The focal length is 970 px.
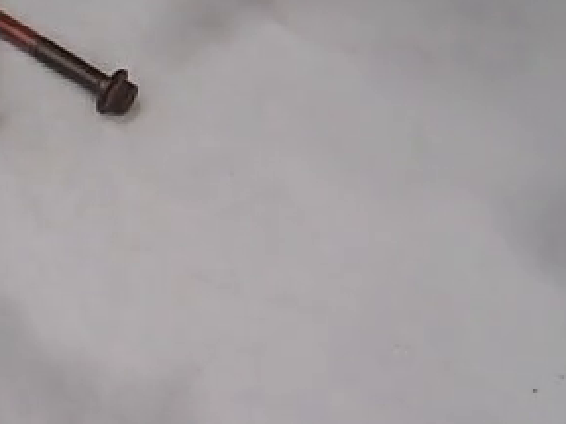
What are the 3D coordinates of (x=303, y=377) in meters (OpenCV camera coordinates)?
(0.008, 0.065, 0.381)

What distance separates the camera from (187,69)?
1.410ft

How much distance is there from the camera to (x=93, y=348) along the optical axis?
1.173ft

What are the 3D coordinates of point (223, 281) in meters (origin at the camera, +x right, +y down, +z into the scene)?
(-0.024, 0.028, 0.388)

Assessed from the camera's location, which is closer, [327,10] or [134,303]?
[134,303]

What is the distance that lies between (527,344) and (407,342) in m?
0.051

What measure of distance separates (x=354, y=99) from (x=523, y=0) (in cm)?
11.2

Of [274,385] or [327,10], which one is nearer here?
[274,385]

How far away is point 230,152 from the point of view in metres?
0.418

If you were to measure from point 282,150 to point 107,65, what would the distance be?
0.275 ft

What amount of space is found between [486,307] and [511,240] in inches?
1.41

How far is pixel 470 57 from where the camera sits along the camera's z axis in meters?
0.477

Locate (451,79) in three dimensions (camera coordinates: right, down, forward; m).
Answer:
(0.077, -0.061, 0.468)

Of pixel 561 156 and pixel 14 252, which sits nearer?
pixel 14 252

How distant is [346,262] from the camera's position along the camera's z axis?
0.409m

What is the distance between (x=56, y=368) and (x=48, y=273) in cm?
3.7

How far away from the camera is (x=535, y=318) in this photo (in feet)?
1.375

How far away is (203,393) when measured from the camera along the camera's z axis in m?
0.366

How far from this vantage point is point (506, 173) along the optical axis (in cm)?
45.0

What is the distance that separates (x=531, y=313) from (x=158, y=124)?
6.90 inches

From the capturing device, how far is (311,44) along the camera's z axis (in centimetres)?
45.8
